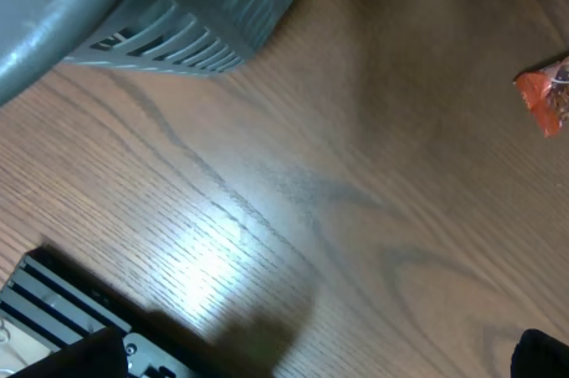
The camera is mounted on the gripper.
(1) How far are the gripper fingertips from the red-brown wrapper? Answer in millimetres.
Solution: Approximately 311 millimeters.
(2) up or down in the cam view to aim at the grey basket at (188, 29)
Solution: Up.
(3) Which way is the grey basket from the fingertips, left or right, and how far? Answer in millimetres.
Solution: 46 millimeters to the left.
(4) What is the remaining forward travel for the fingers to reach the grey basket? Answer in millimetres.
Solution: Approximately 88 millimeters.
